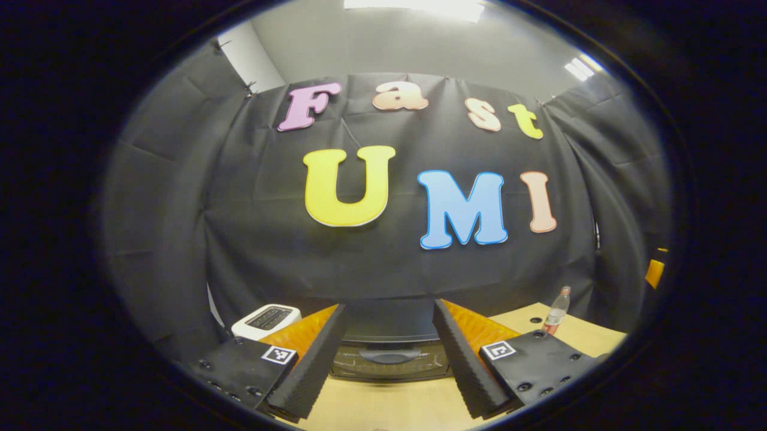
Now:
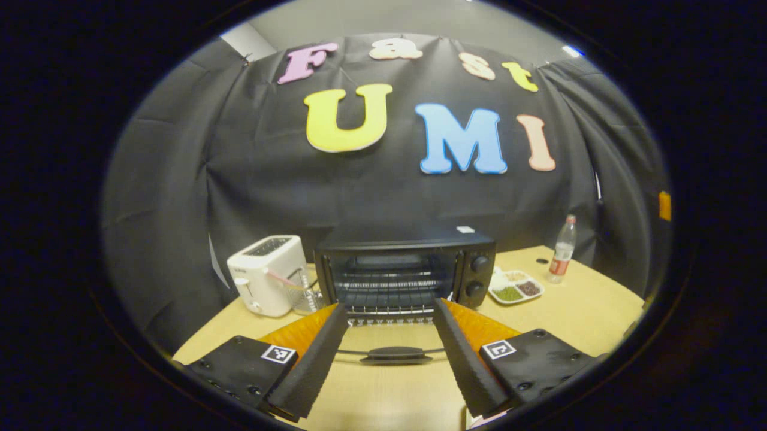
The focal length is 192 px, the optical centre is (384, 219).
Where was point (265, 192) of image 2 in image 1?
[264, 255]
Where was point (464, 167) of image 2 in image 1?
[464, 241]
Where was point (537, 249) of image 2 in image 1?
[533, 307]
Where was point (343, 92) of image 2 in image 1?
[343, 153]
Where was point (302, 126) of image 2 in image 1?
[301, 190]
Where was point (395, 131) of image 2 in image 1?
[397, 202]
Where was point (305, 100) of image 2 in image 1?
[305, 159]
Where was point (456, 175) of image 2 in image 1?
[456, 249]
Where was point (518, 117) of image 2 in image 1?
[521, 176]
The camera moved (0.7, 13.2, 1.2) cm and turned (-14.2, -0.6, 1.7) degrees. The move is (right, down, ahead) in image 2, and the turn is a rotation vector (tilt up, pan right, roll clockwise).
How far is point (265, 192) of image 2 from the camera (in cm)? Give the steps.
Match in image 1: (264, 255)
Lens distortion: too large to triangulate
Depth: about 63.0 cm
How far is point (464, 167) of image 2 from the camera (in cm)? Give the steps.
Match in image 1: (464, 241)
Lens distortion: too large to triangulate
Depth: about 62.7 cm
